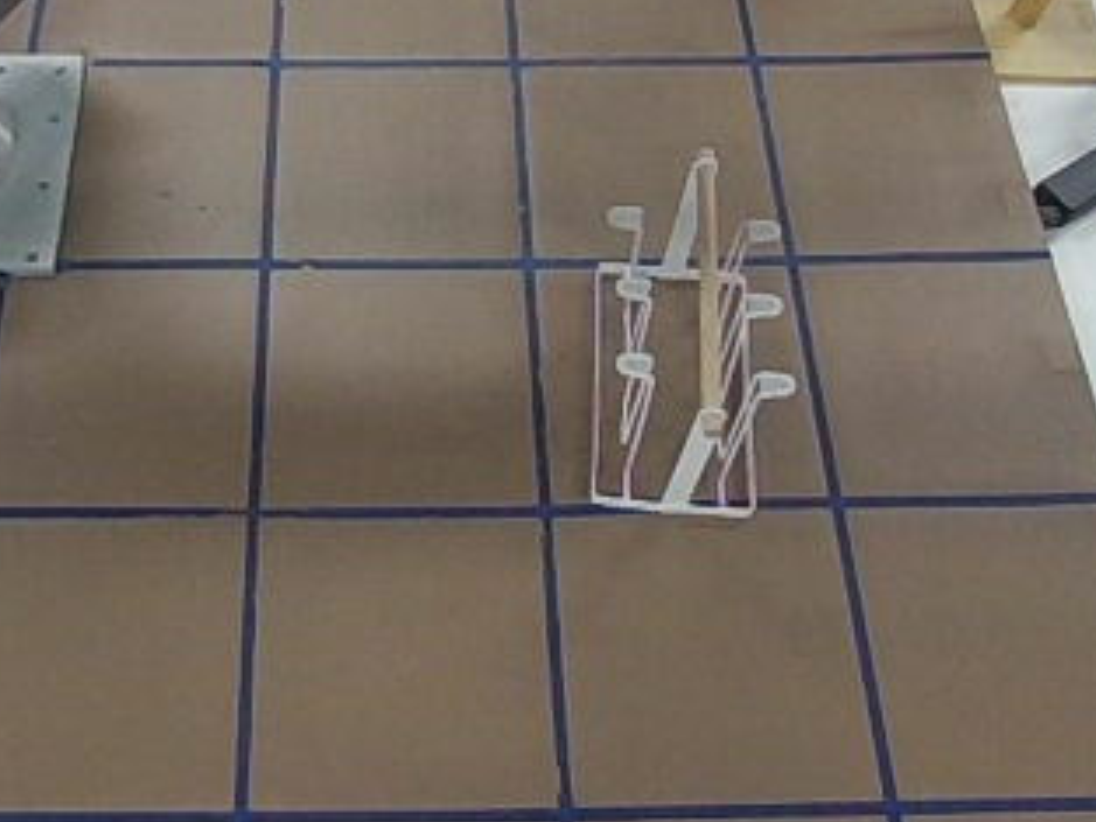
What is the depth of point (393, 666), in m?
1.00
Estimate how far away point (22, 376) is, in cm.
112.5
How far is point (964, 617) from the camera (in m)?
1.01
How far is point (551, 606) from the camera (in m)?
1.02
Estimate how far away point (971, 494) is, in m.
1.06
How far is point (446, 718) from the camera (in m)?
0.98
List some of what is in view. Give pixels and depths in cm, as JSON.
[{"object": "white wire cup rack", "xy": [670, 421], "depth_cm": 108.5}, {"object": "wooden stand base", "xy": [1048, 15], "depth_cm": 139.7}]
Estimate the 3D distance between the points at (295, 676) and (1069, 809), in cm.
57.7
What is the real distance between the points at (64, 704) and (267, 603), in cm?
17.1
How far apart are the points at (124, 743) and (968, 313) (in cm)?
80.4
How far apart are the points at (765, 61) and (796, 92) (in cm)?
4.9
